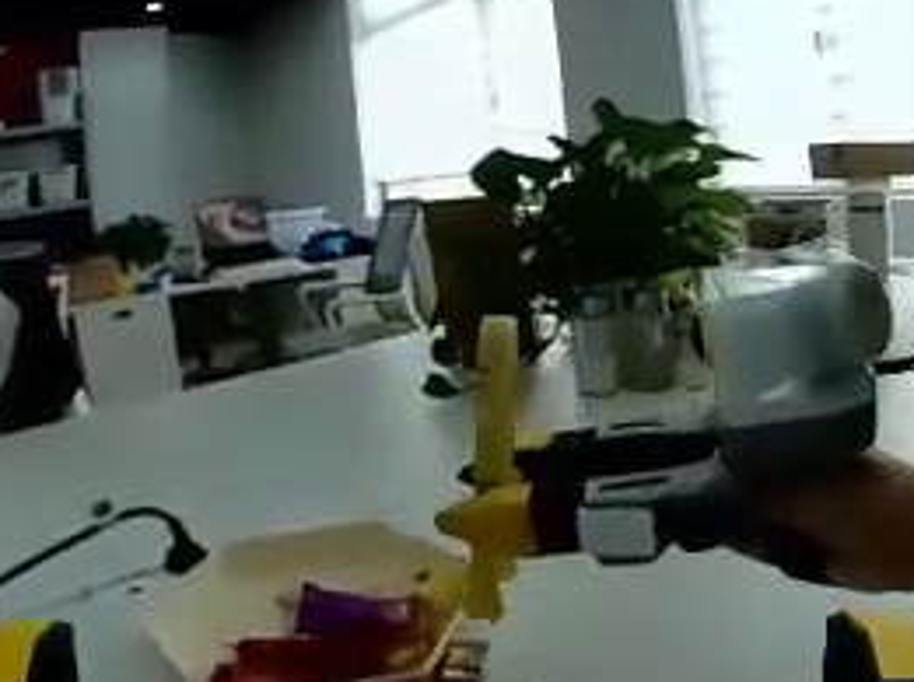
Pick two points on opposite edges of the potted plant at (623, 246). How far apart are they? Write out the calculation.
Physical size ≈ 29.0 cm
Edge pixels: (538, 292), (729, 190)
Apparent size = √((729 − 538)² + (292 − 190)²) = 217 px
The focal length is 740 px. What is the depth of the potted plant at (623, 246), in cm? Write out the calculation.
Depth = focal length × physical size / apparent size = 740 × 29.0 / 217 = 98.9 cm
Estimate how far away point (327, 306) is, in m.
2.929
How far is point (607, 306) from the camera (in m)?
0.882
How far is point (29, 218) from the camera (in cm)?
415.9
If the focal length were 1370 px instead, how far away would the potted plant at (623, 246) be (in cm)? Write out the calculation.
Depth = focal length × physical size / apparent size = 1370 × 29.0 / 217 = 183.1 cm
